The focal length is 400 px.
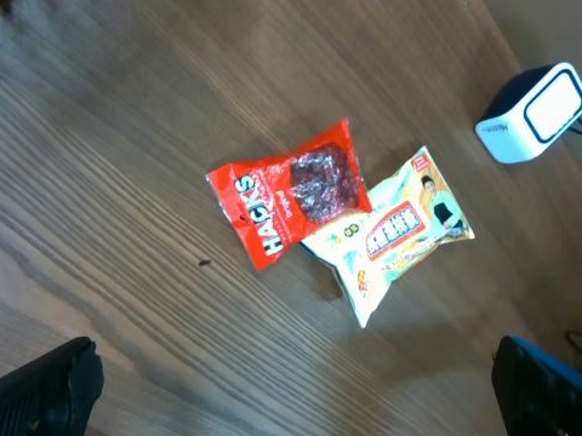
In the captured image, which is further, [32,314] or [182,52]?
[182,52]

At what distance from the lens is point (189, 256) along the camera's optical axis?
40.5 cm

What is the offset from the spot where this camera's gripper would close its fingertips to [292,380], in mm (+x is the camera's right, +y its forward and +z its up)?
(1, 376, -162)

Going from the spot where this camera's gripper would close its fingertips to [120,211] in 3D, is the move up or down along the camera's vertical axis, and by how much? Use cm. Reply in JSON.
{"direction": "up", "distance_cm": 4.0}

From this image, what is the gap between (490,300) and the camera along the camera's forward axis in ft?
2.005

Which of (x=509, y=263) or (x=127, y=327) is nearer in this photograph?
(x=127, y=327)

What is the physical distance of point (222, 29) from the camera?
1.311ft

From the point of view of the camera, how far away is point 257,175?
1.324ft

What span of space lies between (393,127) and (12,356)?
0.471m

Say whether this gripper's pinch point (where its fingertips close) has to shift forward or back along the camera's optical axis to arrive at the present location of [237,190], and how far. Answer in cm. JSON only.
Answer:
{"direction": "forward", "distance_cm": 30.9}

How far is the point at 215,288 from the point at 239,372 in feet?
0.337

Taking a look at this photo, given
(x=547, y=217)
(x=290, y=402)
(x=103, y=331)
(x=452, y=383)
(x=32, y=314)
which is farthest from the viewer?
(x=547, y=217)

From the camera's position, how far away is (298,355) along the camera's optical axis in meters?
0.471

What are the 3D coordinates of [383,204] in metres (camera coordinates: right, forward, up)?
(0.112, 0.473, 0.017)

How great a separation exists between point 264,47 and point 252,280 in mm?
252

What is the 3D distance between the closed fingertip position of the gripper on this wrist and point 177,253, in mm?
326

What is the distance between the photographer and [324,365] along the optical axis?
488 mm

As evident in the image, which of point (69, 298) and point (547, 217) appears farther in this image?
point (547, 217)

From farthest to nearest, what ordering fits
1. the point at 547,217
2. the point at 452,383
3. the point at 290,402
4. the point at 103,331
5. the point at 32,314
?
1. the point at 547,217
2. the point at 452,383
3. the point at 290,402
4. the point at 103,331
5. the point at 32,314

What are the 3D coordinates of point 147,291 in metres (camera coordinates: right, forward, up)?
(-0.142, 0.391, -0.073)

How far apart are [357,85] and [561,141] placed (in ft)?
1.386

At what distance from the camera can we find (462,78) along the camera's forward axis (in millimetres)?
545

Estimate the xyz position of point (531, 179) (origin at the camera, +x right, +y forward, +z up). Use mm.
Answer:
(391, 629, 62)

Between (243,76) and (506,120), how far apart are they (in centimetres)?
35.4

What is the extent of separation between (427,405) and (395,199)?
322mm

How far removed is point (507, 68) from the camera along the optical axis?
0.583m

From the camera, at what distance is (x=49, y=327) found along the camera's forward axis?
1.173ft
